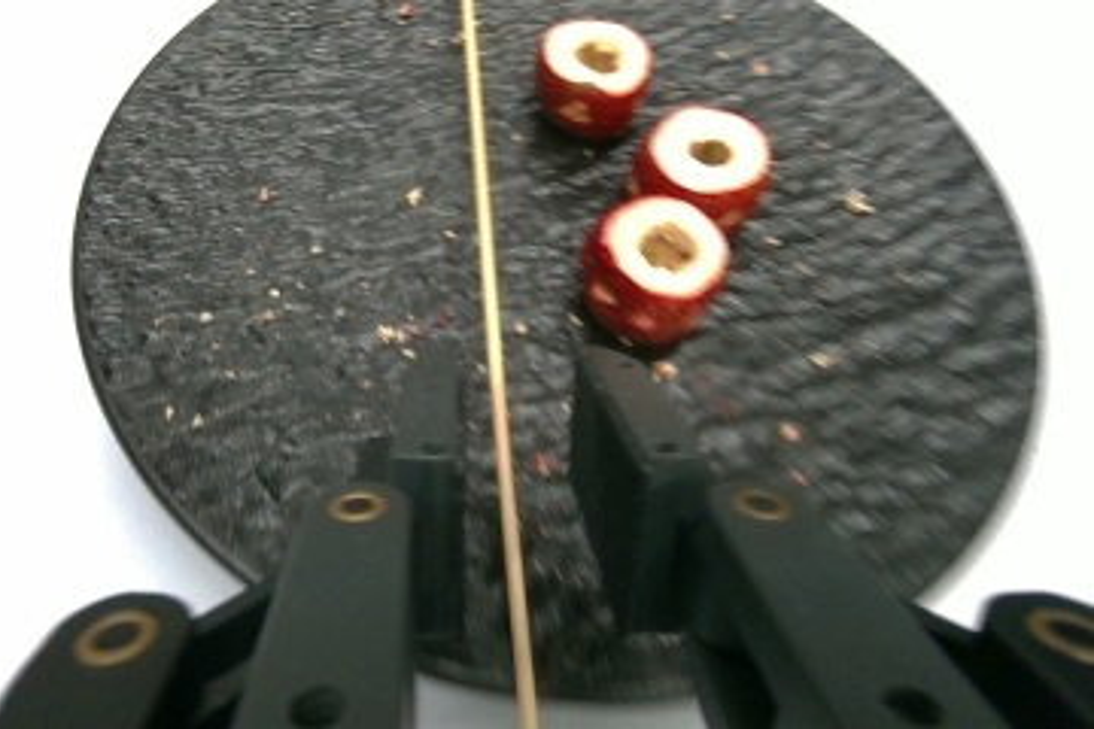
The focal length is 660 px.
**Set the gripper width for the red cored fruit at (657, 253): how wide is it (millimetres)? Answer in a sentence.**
The width across the red cored fruit at (657, 253) works out to 28 mm.

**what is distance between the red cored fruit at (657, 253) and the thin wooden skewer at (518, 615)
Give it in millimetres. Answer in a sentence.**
The direct distance between the red cored fruit at (657, 253) and the thin wooden skewer at (518, 615) works out to 79 mm.

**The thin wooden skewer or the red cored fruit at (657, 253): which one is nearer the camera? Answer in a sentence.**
Weighing the thin wooden skewer against the red cored fruit at (657, 253) for camera distance, the nearer is the thin wooden skewer.

